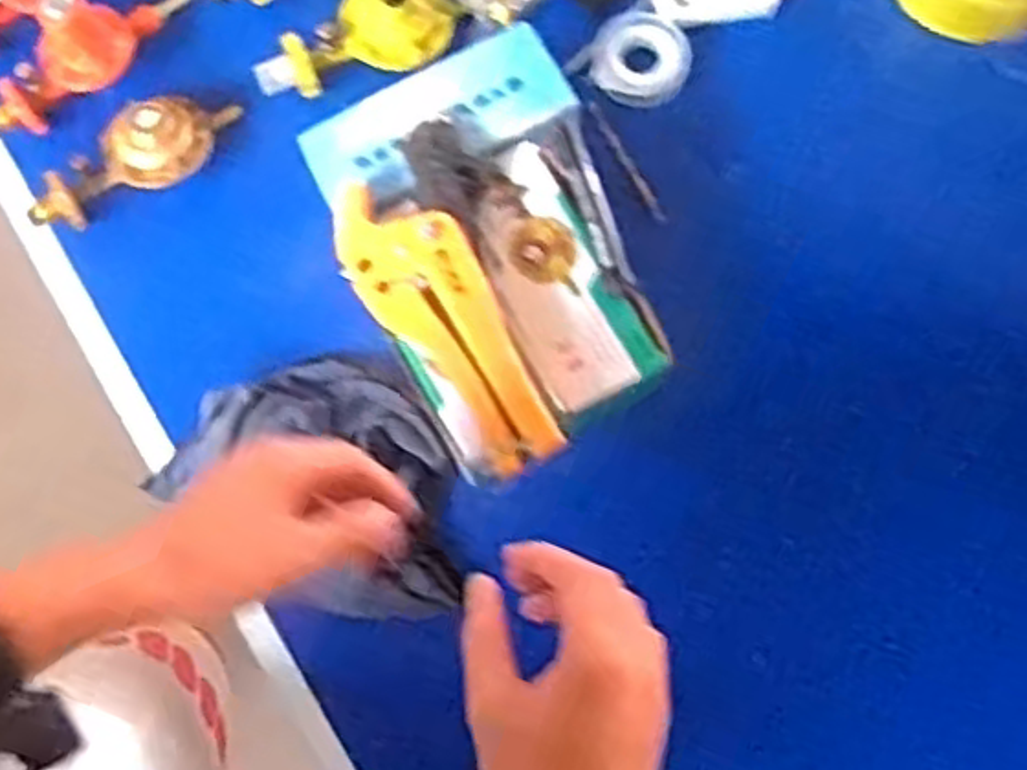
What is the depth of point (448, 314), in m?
0.674
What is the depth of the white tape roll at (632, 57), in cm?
81.8
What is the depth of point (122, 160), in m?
0.788
